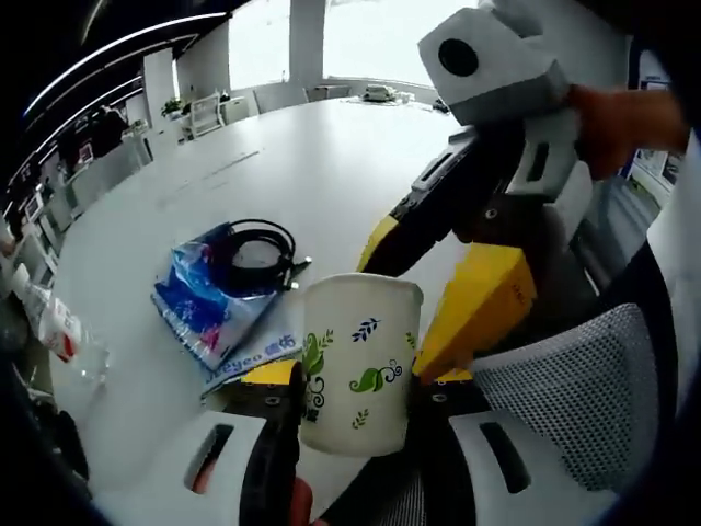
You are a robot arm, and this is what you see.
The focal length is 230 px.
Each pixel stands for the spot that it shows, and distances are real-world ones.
line length the spot at (320, 408) to the spot at (211, 122) ... 3591 millimeters
line length the spot at (436, 287) to the spot at (299, 83) ... 1838 millimeters
line length the spot at (250, 240) to the spot at (470, 272) ... 274 millimeters
